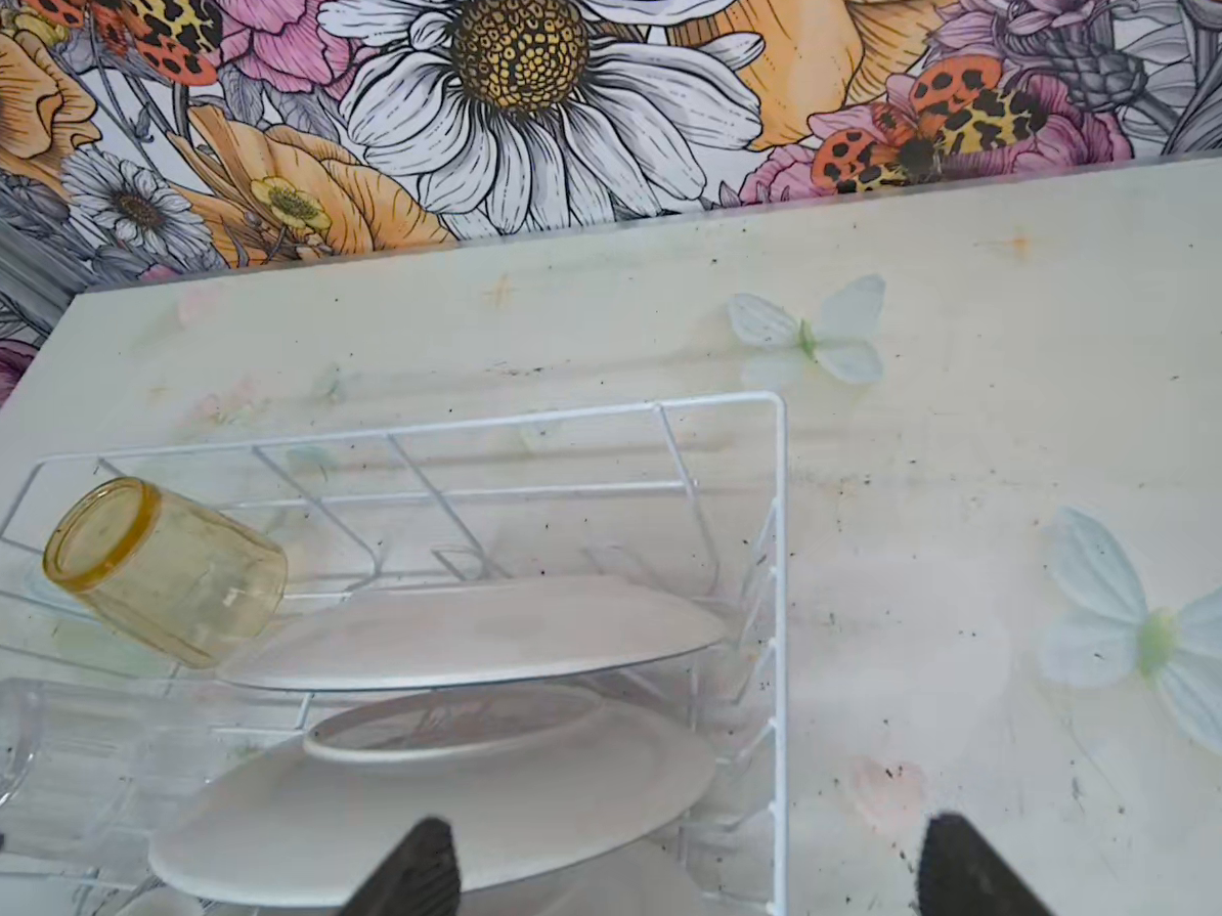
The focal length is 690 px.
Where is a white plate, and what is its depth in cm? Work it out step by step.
Location: (554, 772)
Endpoints: (171, 824), (712, 759)
Size in the image = √((712 - 171)² + (824 - 759)²) = 545 px
Real size ≈ 17.5 cm
Distance = focal length × real size / size in the image = 690 × 17.5 / 545 = 22.2 cm
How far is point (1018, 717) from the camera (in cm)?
31.1
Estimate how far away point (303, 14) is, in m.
0.46
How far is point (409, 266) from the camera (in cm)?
59.0
